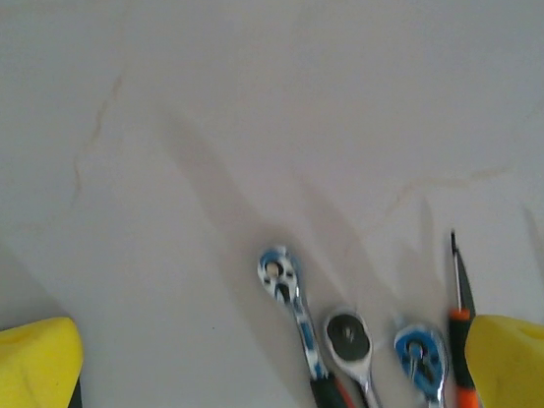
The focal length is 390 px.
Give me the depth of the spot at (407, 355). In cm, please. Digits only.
23.5

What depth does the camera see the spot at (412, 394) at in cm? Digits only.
24.4

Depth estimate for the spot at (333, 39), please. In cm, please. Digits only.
27.0

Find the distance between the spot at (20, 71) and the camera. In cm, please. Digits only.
25.6

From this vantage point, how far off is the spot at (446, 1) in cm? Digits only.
27.8

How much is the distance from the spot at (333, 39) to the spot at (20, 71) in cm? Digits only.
21.7

